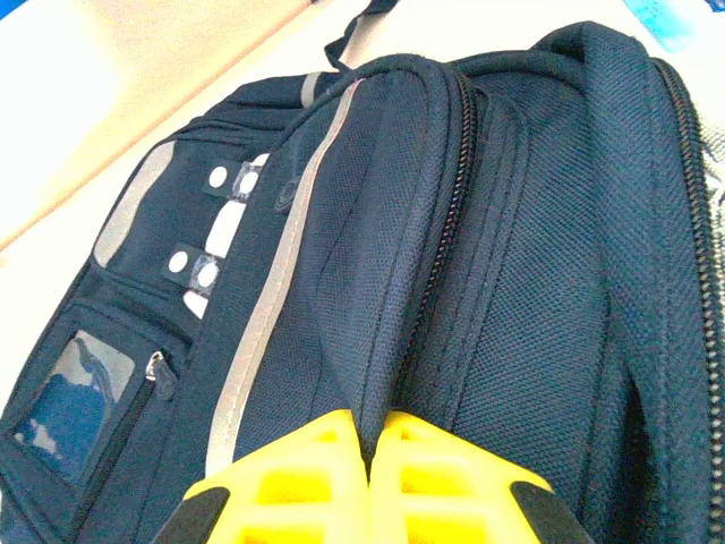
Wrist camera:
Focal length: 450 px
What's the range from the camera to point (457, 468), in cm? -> 7.0
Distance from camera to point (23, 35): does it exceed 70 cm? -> no
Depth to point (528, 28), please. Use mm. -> 379
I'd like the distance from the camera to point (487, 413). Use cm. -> 8.9
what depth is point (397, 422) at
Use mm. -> 85
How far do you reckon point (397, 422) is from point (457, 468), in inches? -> 0.7
